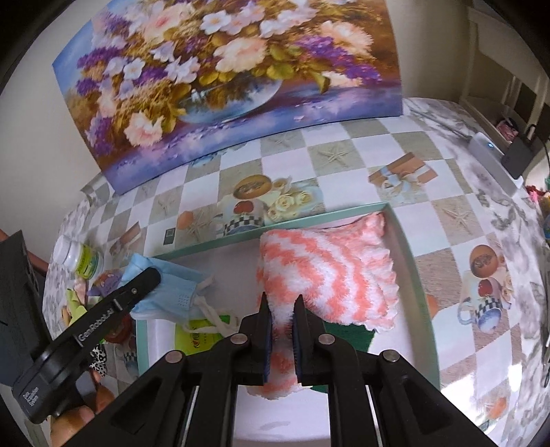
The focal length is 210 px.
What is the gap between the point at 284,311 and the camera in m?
0.104

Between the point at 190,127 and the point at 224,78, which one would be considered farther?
the point at 190,127

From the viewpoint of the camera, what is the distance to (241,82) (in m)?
0.238

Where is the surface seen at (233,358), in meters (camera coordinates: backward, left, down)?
(-0.066, 0.016, 0.042)

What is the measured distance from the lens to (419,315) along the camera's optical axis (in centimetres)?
14.8

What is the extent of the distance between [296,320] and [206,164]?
1.004 feet

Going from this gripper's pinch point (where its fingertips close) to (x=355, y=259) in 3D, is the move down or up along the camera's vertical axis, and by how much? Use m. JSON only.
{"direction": "up", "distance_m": 0.025}

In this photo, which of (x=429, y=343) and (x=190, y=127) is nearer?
(x=429, y=343)

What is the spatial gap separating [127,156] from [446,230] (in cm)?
51.5

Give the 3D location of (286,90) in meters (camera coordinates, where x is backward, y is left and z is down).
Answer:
(-0.252, -0.012, -0.222)

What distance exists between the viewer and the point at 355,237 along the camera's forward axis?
0.593 feet

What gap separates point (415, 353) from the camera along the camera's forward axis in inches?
5.59

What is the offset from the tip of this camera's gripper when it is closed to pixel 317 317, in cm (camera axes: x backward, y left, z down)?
(3.7, -1.7, -0.1)

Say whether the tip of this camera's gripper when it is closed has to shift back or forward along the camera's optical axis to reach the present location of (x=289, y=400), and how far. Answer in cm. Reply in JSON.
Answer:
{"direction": "forward", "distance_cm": 2.5}

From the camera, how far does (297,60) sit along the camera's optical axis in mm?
216

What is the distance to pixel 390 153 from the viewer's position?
239mm

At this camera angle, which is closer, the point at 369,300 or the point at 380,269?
the point at 369,300

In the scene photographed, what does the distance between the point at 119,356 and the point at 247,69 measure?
45.5 centimetres

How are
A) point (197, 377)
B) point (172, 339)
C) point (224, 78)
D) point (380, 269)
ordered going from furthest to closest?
point (224, 78) → point (172, 339) → point (380, 269) → point (197, 377)

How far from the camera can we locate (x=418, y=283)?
14.9cm

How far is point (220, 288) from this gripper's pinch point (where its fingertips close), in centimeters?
10.8

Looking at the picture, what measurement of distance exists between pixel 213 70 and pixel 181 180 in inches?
7.35

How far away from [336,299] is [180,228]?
0.233m

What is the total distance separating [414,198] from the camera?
0.685 feet

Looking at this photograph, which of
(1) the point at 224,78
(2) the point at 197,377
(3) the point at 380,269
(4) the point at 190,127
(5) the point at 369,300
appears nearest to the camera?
(2) the point at 197,377

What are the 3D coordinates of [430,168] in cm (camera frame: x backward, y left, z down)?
(-21.7, -20.3, -9.9)

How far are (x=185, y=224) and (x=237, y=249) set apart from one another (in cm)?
10.3
